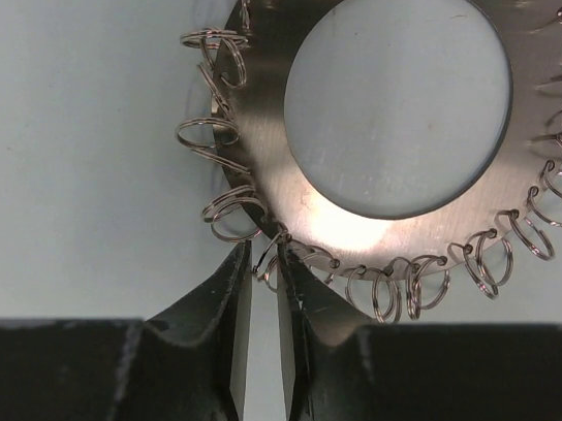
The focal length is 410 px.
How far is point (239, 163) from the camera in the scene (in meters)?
0.153

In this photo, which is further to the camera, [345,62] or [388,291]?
[388,291]

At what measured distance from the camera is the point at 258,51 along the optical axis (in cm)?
14.4

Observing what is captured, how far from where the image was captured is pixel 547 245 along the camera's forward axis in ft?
0.575

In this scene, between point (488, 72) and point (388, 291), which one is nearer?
point (488, 72)

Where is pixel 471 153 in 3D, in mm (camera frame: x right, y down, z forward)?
(76, -23, 163)

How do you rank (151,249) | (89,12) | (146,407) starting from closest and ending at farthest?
(146,407), (89,12), (151,249)

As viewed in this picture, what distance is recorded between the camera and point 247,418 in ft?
0.617

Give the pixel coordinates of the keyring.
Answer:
(397, 234)

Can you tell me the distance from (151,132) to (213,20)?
1.82 inches

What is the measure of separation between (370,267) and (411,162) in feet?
0.152

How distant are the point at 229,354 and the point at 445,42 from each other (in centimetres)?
13.6

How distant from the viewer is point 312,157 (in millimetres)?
157

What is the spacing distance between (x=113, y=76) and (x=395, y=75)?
104mm

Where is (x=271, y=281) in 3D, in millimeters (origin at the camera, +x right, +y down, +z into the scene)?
(-4, 29, 169)

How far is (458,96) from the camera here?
156mm

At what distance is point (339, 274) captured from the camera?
171 mm

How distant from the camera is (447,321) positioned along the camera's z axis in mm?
182
